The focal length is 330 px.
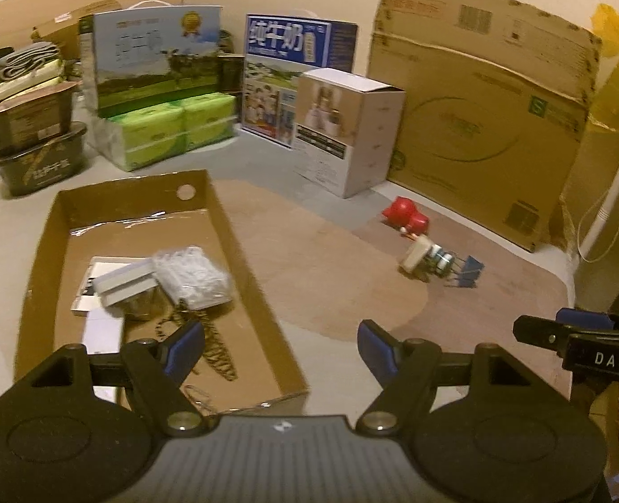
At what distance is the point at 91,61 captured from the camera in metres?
0.424

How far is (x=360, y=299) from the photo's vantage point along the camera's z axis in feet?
1.234

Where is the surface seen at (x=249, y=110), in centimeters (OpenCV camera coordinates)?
(-13.2, -32.1, 70.2)

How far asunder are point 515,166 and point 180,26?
25.79 inches

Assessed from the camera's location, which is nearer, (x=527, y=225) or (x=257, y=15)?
(x=527, y=225)

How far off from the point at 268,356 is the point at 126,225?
0.277 metres

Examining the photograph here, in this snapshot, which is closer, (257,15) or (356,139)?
(356,139)

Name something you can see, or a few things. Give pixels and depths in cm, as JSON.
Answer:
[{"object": "white carton", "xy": [349, 130], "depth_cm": 47.9}, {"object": "big flat cardboard box", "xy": [484, 108], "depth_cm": 45.2}, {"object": "red toy", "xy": [405, 215], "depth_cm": 48.3}, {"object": "shallow cardboard box", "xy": [247, 269], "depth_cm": 30.9}]

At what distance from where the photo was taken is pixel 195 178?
43.4 cm

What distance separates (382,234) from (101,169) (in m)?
0.521

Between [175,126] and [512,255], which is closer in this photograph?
[512,255]

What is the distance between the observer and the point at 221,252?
39.8cm

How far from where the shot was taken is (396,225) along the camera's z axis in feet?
1.644

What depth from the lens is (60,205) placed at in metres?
0.342

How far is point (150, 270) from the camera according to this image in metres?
0.287

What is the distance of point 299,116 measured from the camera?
536 mm

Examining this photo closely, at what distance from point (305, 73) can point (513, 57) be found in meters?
0.345

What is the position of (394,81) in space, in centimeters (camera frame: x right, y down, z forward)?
(15.6, -30.1, 52.8)
